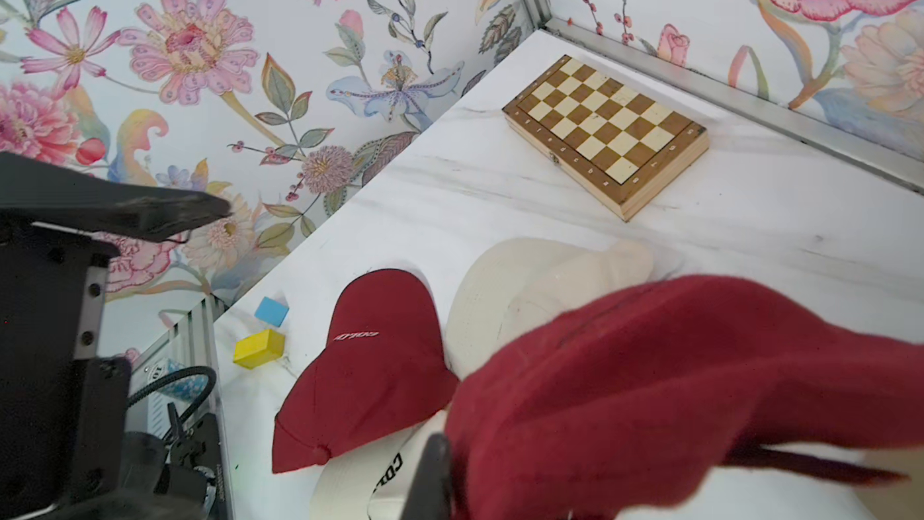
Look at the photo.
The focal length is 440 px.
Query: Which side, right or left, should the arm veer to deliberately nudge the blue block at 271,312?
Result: left
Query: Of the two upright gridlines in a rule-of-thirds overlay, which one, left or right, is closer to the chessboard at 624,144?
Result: right
